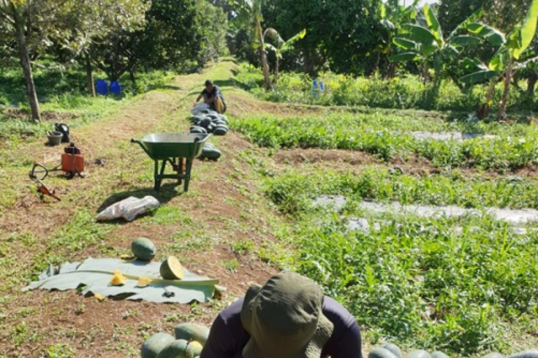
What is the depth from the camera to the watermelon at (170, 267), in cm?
432.0
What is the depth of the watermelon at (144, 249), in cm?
474.2
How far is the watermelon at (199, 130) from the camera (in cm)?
971.9
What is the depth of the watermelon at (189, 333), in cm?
311.5
